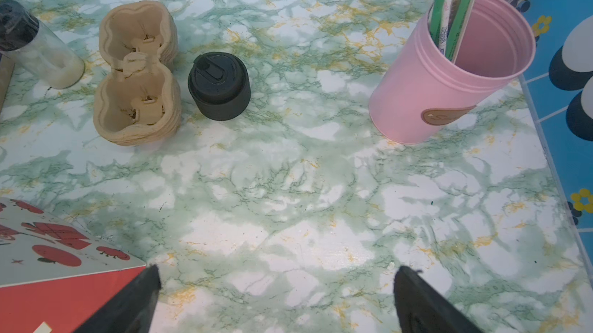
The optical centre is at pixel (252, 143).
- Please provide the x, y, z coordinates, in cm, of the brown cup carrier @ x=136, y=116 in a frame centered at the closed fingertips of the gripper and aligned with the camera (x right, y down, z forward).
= -20.2, -8.6, 25.9
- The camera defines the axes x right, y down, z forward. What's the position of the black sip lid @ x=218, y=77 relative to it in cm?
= -8.0, -8.6, 34.2
